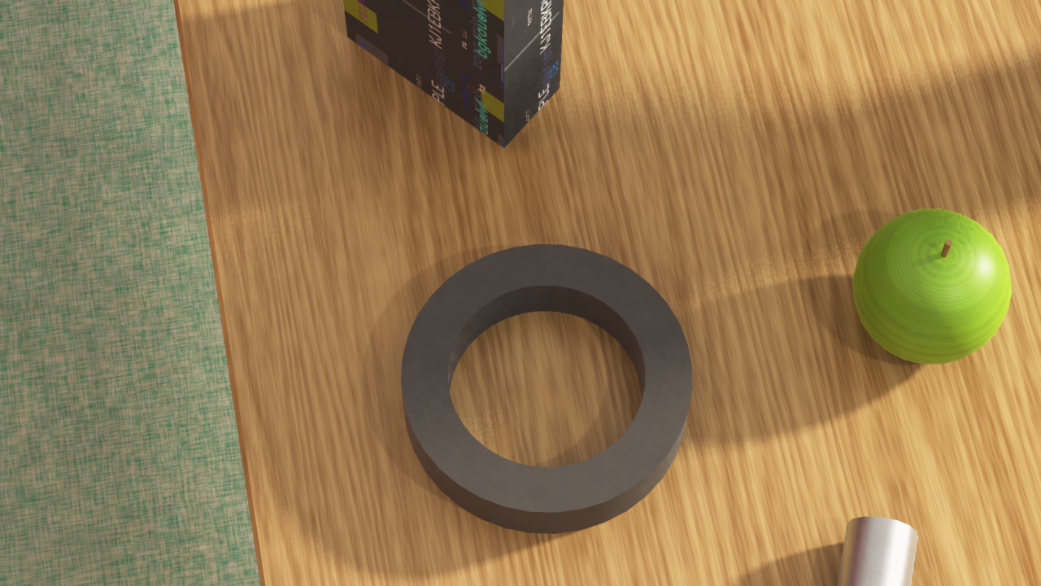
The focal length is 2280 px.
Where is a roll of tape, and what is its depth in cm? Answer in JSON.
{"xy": [563, 291], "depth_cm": 89.7}
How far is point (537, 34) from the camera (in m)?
0.90
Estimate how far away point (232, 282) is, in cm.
92.0
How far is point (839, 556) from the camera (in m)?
0.87
